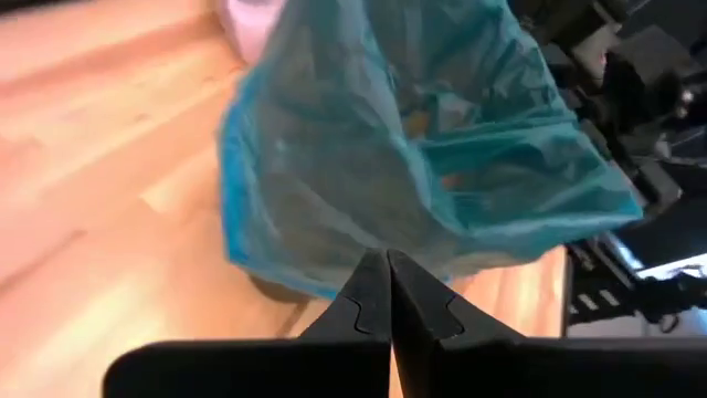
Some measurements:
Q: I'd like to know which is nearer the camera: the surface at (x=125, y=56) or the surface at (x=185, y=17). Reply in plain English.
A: It's the surface at (x=125, y=56).
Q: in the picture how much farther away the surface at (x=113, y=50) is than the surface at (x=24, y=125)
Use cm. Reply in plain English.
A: My estimate is 6 centimetres.
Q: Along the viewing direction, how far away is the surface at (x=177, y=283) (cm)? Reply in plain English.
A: Around 29 centimetres.
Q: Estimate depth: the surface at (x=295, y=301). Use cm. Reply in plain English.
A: 34 centimetres or so.
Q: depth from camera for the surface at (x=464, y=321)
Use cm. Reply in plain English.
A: The camera is 6 centimetres from the surface at (x=464, y=321).
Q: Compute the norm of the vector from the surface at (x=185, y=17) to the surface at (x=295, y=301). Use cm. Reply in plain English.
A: Close to 33 centimetres.
